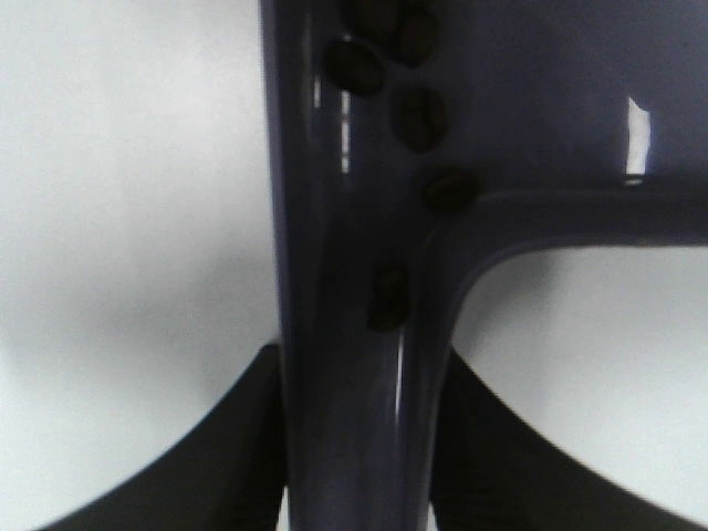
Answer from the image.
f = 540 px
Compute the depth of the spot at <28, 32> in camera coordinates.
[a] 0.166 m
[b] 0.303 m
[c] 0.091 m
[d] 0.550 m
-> c
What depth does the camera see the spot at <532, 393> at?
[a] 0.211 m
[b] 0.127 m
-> b
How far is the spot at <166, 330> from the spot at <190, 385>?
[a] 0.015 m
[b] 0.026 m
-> a
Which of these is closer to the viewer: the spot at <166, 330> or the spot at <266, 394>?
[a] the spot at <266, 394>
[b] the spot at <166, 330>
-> a
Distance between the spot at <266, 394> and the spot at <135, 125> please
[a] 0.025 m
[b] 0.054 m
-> b
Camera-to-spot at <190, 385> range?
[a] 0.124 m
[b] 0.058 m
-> a
